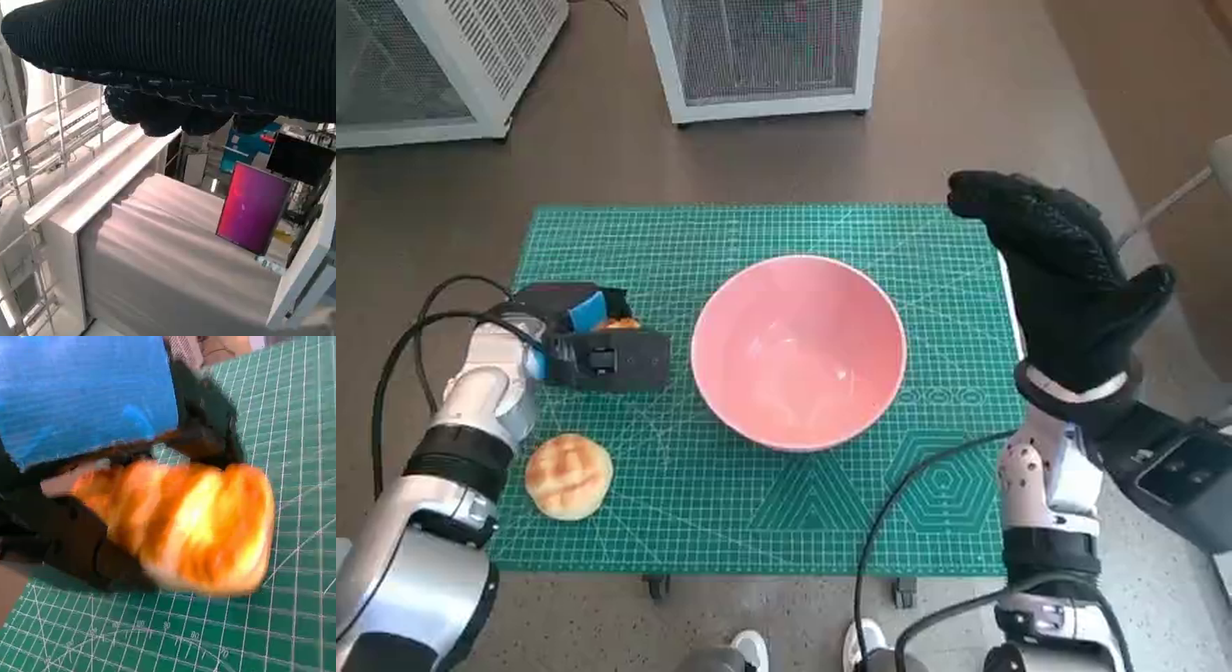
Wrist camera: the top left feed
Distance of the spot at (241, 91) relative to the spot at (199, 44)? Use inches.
0.5 in
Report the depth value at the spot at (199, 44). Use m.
0.068 m
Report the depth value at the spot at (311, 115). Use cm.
6.7 cm
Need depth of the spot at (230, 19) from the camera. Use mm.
65 mm
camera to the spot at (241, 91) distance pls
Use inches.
2.8 in
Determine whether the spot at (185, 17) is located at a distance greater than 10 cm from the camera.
No
